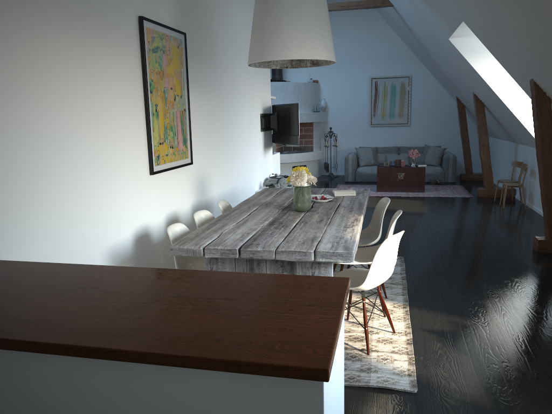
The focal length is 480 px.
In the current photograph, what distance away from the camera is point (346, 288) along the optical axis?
1.80 m

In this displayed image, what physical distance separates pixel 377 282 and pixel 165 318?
1841 millimetres

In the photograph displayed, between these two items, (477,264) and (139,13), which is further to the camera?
(477,264)

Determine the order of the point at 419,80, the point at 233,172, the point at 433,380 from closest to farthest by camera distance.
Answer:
the point at 433,380 < the point at 233,172 < the point at 419,80

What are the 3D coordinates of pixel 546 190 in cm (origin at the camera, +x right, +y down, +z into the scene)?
(290, -18, 512)

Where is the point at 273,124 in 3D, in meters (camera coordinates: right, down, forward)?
(-0.04, -1.29, 7.53)

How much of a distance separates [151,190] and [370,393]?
2.21 m

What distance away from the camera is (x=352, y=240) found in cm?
297

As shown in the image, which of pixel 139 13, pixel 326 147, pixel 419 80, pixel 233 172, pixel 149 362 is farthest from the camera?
pixel 326 147

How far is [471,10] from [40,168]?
14.8 feet

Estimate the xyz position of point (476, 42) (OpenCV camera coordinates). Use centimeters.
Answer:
(290, -237, 691)

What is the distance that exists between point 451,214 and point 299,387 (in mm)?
6564

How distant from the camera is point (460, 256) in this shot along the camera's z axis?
5.20 metres

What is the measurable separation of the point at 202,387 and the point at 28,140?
1.76 m

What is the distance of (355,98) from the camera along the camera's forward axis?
11.9m

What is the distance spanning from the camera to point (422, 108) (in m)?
11.6

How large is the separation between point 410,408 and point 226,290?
140 centimetres

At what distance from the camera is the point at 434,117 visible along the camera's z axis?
1153 centimetres

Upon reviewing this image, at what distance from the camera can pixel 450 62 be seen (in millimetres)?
8150

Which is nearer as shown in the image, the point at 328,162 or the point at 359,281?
the point at 359,281

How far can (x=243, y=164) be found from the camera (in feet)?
20.3

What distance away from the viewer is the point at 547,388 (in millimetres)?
2705

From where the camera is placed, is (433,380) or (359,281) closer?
(433,380)
